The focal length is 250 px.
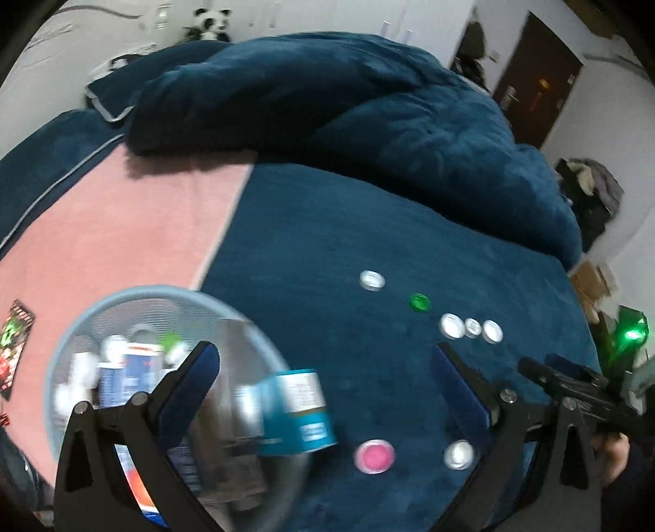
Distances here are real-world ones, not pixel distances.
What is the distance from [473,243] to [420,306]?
0.28m

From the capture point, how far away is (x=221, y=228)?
0.38 m

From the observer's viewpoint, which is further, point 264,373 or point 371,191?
point 371,191

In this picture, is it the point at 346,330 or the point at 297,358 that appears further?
the point at 346,330

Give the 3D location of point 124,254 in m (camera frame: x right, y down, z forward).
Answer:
(-0.311, -0.027, 0.293)

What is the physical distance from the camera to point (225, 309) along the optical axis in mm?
213

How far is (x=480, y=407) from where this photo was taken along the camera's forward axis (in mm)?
61

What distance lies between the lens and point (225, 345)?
0.552 feet

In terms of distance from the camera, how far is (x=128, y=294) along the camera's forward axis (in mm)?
188

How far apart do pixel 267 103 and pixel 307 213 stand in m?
0.22

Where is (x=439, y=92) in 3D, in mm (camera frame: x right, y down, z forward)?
(320, -511, 528)

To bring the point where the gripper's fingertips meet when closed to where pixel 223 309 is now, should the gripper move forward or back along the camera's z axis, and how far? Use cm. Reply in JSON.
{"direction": "forward", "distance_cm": 8.1}

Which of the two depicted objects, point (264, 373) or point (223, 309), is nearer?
point (264, 373)

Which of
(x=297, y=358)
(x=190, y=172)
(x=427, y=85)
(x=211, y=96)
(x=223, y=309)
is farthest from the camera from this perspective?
(x=427, y=85)

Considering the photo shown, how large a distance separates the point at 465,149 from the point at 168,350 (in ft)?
2.15

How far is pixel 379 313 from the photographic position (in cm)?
33.9

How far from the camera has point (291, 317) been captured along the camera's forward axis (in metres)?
0.31

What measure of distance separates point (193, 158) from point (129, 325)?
426mm

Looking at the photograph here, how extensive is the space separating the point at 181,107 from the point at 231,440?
46.1 cm

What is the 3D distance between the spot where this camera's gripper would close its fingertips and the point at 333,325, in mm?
184

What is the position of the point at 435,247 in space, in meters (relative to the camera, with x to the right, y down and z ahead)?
(0.216, -0.049, 0.464)

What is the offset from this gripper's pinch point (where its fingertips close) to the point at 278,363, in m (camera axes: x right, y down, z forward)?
(-0.039, 0.041, 0.066)

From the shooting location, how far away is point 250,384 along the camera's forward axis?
162 mm

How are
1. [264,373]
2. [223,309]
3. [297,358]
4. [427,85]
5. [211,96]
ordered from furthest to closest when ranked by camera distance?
[427,85] > [211,96] > [297,358] > [223,309] > [264,373]

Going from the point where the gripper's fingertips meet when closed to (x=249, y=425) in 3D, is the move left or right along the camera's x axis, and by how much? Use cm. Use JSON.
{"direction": "left", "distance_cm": 5.2}

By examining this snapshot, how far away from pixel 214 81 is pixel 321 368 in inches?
18.10

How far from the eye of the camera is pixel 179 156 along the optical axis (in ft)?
1.53
